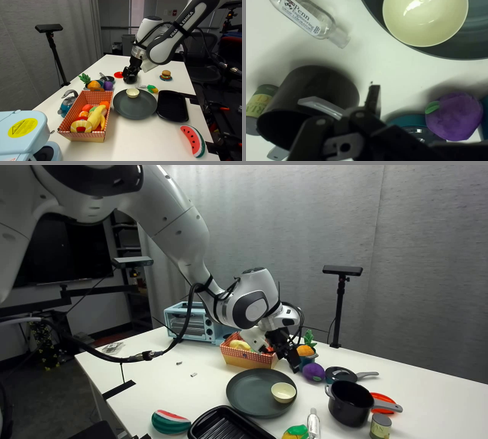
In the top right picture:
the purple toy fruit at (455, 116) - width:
72 millimetres
